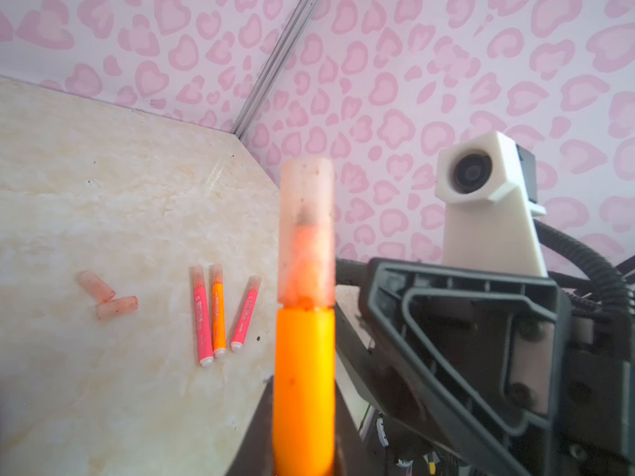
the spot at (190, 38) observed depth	0.559 metres
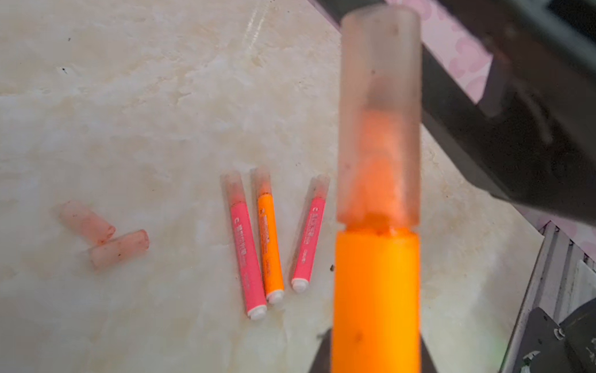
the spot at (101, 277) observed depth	0.321 metres
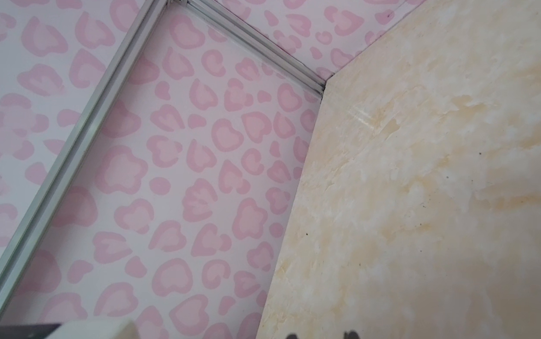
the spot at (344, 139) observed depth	0.524 metres
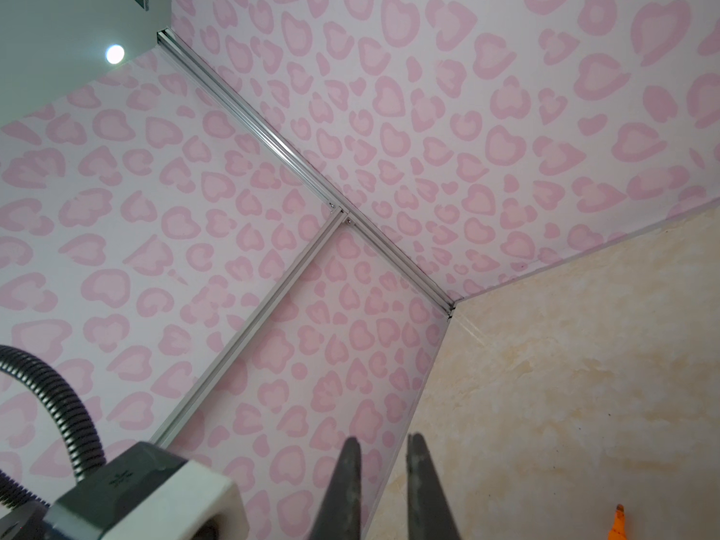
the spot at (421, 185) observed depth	0.721 metres
